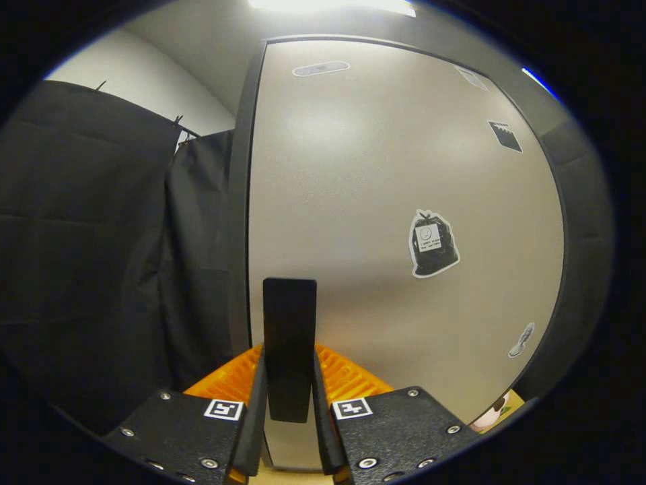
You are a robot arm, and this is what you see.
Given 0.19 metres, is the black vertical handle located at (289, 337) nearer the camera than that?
Yes
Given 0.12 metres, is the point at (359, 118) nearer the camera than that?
No
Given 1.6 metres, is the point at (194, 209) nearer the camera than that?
Yes
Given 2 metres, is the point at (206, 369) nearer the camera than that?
Yes
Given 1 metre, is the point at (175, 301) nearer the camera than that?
Yes
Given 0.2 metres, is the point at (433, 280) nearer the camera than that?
Yes
